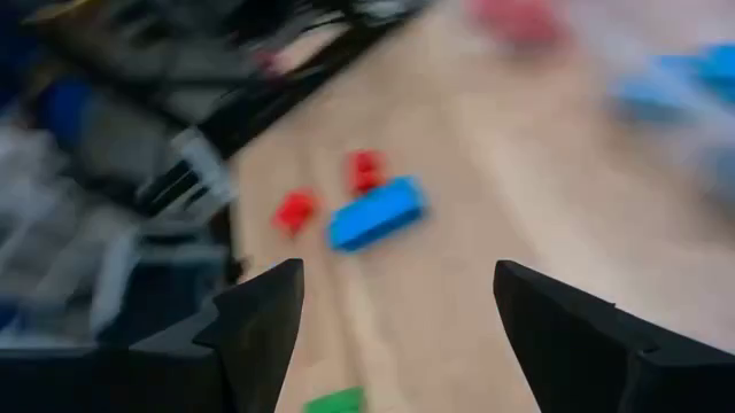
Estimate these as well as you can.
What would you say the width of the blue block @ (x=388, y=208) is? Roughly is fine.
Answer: Side to side, the width of the blue block @ (x=388, y=208) is about 6 cm.
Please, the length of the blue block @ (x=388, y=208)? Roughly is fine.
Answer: A ruler laid along the blue block @ (x=388, y=208) would read about 14 cm.
